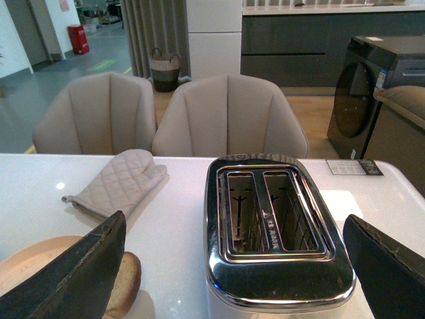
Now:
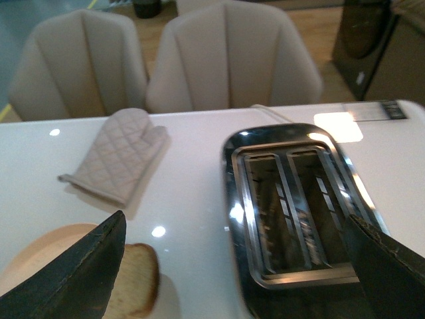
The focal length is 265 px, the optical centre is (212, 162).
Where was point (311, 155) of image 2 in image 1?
[283, 176]
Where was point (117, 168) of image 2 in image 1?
[117, 193]
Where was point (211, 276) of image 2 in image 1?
[190, 295]
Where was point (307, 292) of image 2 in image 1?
[264, 267]
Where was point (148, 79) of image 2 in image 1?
[156, 129]
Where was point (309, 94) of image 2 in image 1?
[297, 152]
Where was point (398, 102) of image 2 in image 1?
[375, 161]
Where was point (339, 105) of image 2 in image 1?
[323, 161]
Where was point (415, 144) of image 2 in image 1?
[390, 197]
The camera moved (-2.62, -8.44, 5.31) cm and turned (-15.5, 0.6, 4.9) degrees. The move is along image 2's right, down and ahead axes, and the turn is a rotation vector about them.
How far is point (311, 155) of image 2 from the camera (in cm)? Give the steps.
Same point in image 1: (283, 176)
Lens distortion: small
Corrected for the turn = (283, 176) rotated by (15.5, -0.6, -4.9) degrees = (280, 97)
Parallax in y = 97 − 155 = -58 px
Pixels from centre = 97 − 162 = -65 px
Depth = (focal length × move down − pixels from centre × move ahead) / parallax = (265 × (-8.44) − (-65) × 5.31) / (-58) = (-2236.6 − (-345.15)) / (-58) = -1891.45 / (-58) = 32.6 cm
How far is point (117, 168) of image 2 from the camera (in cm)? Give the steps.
Same point in image 1: (117, 193)
Lens distortion: small
Corrected for the turn = (117, 193) rotated by (15.5, -0.6, -4.9) degrees = (114, 129)
Parallax in y = 129 − 168 = -39 px
Pixels from centre = 129 − 162 = -33 px
Depth = (focal length × move down − pixels from centre × move ahead) / parallax = (265 × (-8.44) − (-33) × 5.31) / (-39) = (-2236.6 − (-175.23)) / (-39) = -2061.37 / (-39) = 52.9 cm
